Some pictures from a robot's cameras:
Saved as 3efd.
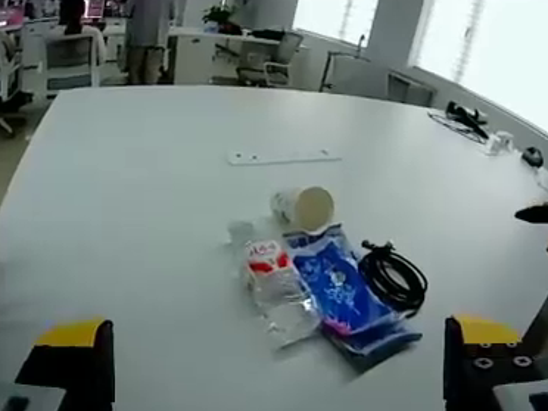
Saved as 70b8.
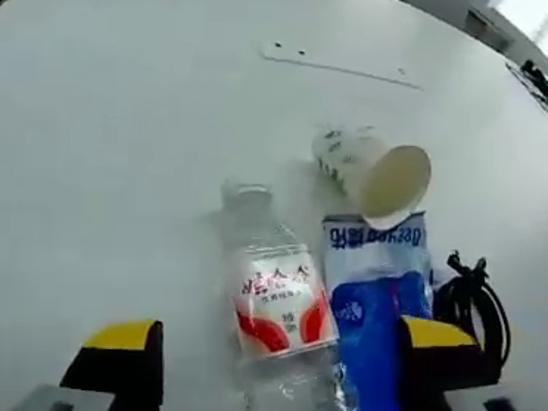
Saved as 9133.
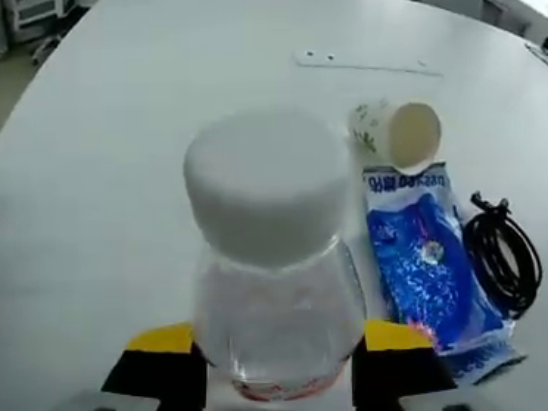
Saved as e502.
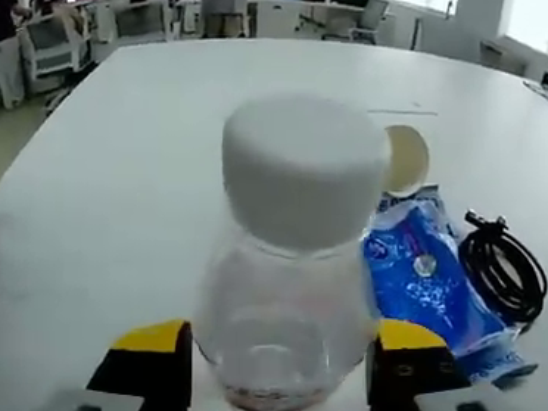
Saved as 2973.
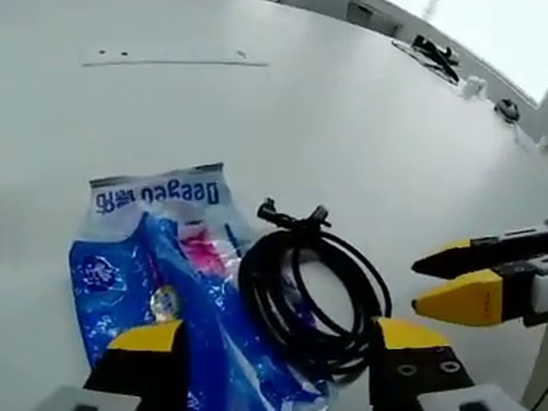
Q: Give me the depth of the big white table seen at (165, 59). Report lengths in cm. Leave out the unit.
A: 37.9
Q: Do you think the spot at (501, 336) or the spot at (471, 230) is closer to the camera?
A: spot at (501, 336)
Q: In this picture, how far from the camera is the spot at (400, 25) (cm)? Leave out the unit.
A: 217.1
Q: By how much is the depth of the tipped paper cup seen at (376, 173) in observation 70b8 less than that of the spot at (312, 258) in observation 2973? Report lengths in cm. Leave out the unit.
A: 4.1
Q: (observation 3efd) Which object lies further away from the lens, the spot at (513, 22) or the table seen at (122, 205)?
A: spot at (513, 22)
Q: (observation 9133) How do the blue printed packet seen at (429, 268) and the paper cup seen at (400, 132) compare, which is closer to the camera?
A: blue printed packet
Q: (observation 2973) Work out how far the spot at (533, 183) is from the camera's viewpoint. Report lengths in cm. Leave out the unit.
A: 63.7
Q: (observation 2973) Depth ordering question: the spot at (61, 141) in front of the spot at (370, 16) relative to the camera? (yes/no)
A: Yes
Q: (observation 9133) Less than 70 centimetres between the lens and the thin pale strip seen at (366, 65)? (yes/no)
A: Yes
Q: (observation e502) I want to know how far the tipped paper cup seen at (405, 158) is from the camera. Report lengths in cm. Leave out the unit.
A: 27.5
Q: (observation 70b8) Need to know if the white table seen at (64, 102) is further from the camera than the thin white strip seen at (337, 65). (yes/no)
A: No
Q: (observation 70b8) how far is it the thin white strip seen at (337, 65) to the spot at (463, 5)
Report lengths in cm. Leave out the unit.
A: 157.5
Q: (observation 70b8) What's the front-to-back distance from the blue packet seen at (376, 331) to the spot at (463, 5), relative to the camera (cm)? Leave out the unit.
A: 105.2
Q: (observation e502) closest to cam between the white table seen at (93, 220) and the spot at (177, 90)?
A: white table seen at (93, 220)
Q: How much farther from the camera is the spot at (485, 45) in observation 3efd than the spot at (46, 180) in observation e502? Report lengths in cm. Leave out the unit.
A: 163.9
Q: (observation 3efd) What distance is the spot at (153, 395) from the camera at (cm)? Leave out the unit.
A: 23.7
